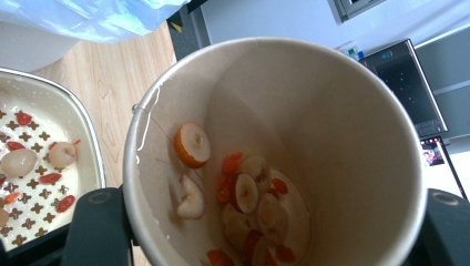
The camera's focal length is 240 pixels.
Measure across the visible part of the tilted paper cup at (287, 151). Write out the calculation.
Physical size ≈ 8.1 cm
Endpoints: (124, 151), (421, 151)
Size in pixels = 421 − 124 = 297 px
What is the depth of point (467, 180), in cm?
152.1
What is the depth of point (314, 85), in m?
0.094
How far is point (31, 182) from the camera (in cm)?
18.0
